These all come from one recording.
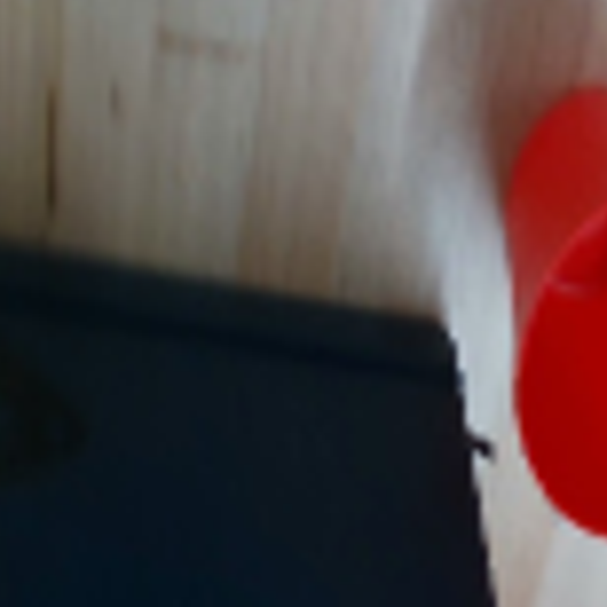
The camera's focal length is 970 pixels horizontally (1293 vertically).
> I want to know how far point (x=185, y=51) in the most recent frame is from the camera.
310 millimeters.
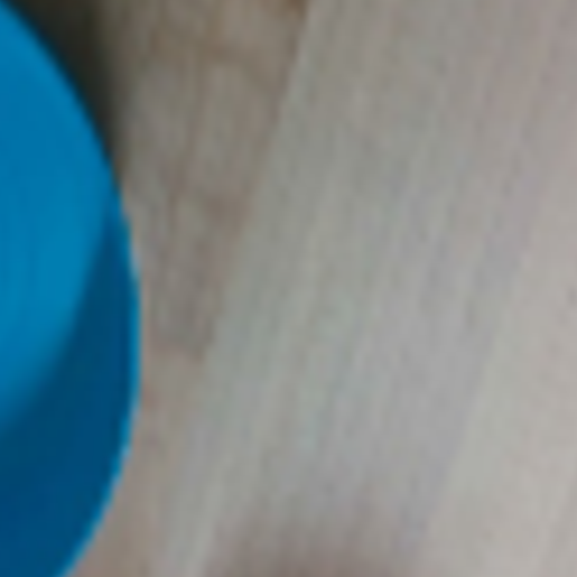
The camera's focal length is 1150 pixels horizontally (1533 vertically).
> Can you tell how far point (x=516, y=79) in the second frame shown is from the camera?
288 millimeters.
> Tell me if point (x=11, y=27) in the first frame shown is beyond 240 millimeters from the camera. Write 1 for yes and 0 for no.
1
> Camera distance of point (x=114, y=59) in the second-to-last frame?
312 millimeters.
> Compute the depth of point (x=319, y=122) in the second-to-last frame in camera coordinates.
317 millimeters.
